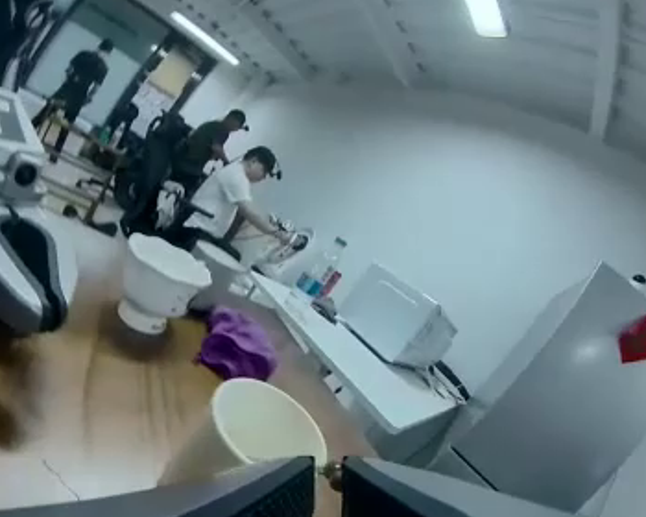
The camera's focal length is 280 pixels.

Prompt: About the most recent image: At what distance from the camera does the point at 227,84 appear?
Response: 3.84 meters.

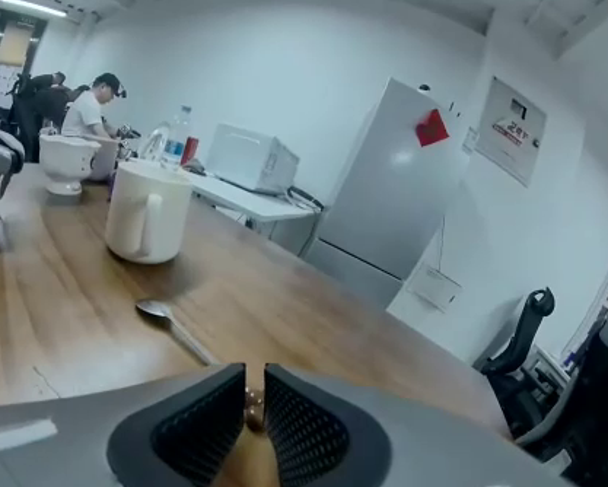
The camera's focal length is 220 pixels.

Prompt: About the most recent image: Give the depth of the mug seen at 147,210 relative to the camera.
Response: 0.14 meters.

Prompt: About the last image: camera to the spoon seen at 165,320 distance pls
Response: 0.14 meters.

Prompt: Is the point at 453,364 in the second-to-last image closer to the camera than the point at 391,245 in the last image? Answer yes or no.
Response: No.

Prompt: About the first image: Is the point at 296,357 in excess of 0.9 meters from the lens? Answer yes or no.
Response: No.

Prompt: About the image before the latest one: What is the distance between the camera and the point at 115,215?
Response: 2.39 meters.

